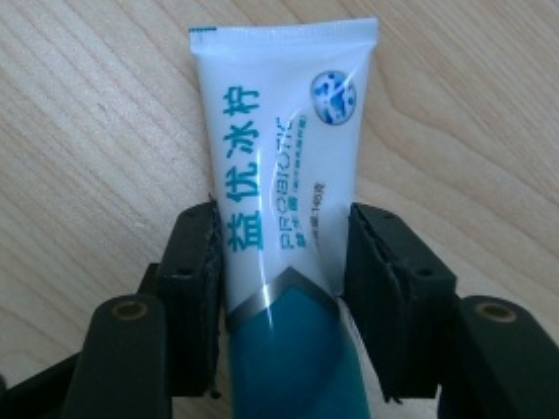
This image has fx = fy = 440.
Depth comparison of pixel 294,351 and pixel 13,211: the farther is pixel 13,211.
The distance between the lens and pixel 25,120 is 10.8cm.
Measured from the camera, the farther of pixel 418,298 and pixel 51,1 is pixel 51,1.
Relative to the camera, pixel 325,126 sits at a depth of 9.0cm.
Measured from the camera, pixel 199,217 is 8.7cm away.
